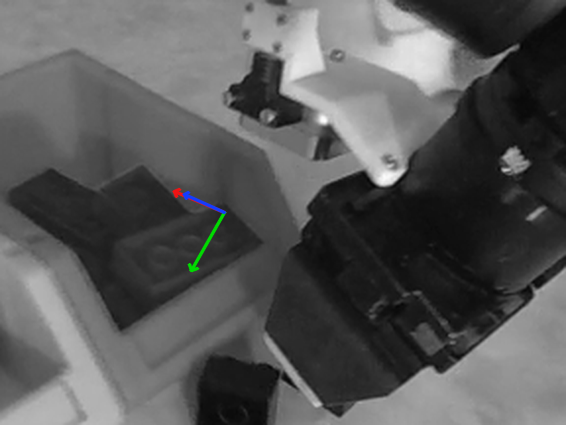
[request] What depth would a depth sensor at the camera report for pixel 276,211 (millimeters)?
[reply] 363 mm.
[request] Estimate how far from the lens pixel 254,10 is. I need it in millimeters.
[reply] 266 mm.
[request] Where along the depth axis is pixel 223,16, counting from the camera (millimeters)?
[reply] 671 mm.
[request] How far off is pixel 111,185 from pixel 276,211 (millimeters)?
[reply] 88 mm.
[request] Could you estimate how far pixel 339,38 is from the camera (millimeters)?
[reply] 524 mm.
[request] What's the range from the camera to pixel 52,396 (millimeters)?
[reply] 281 mm.
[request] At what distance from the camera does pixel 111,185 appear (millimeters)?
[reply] 391 mm.
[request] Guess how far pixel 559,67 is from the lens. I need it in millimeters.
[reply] 206 mm.
